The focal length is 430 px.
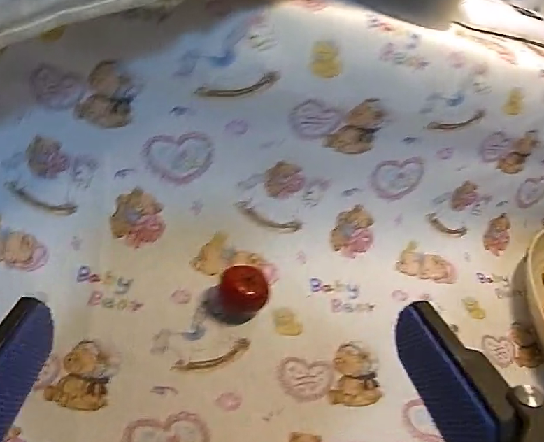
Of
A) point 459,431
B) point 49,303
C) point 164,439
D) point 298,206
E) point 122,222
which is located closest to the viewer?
point 459,431

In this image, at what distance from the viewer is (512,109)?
0.770 ft

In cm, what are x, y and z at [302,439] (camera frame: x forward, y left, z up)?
(17.7, -1.6, -9.9)

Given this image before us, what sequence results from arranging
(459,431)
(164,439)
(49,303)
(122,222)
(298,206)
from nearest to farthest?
1. (459,431)
2. (164,439)
3. (49,303)
4. (122,222)
5. (298,206)

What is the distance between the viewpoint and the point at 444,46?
204 millimetres

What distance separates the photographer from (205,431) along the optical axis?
171 mm

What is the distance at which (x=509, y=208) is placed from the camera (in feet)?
0.979

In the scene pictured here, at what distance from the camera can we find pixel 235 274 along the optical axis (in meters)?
0.216

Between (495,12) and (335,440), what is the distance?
0.924 feet

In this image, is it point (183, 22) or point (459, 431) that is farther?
point (183, 22)

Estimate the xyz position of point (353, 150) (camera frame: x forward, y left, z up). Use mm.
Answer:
(237, -46, 39)

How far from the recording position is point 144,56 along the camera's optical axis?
17.7cm

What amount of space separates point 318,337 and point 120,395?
105 mm

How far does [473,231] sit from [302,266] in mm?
142

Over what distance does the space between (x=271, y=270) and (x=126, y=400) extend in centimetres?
11.3

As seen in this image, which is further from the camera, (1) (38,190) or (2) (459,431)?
(1) (38,190)

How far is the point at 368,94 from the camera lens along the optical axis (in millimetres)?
211

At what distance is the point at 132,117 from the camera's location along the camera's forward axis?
0.653ft

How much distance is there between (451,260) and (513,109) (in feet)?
0.373

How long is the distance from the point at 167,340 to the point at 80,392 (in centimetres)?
5.1

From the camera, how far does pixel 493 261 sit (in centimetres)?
30.1

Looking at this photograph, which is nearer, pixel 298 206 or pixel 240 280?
pixel 240 280

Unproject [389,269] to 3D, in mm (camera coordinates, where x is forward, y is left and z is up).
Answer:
(272, -77, -32)
